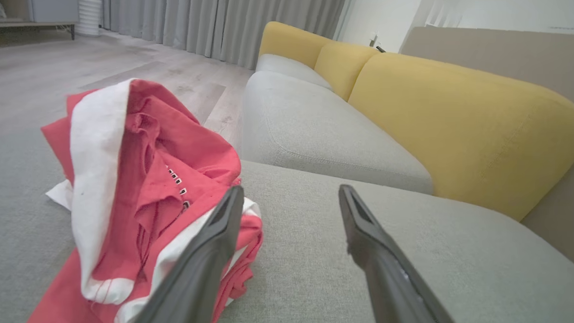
When pixel 447,44 and pixel 180,1 are compared by camera distance, the farther is pixel 180,1.
Straight-line distance, pixel 180,1 to pixel 374,20: 7.7 ft.
The segment joining pixel 447,44 and pixel 62,223 has a length of 5.6 ft.
The 3D distance between pixel 485,9 and pixel 515,14 comes to 0.8 ft.
Between pixel 513,201 and pixel 374,20, the lens is nearest to pixel 513,201.
The estimated depth of pixel 485,9 from the camera is 4.6 ft.
